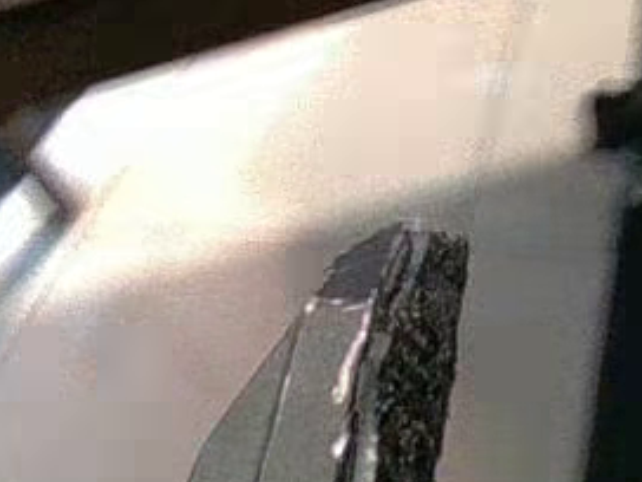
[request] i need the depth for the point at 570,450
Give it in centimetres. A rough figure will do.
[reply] 86 centimetres
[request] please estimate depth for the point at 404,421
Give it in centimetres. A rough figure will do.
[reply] 8 centimetres
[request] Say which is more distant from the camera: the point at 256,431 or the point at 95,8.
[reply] the point at 95,8
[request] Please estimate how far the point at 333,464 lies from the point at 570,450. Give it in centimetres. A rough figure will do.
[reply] 84 centimetres
